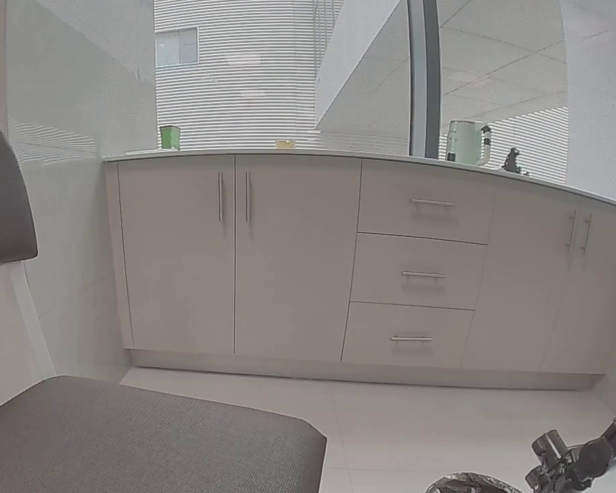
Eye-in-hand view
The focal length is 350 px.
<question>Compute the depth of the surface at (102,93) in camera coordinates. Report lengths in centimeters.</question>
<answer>95.3 cm.</answer>
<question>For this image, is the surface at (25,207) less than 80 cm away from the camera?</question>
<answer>Yes.</answer>
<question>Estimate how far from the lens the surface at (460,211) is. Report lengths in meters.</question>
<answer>1.144 m.</answer>
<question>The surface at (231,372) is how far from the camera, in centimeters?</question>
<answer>121.6 cm.</answer>
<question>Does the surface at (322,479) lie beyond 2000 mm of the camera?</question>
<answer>No.</answer>
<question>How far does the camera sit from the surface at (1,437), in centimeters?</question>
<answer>22.0 cm.</answer>
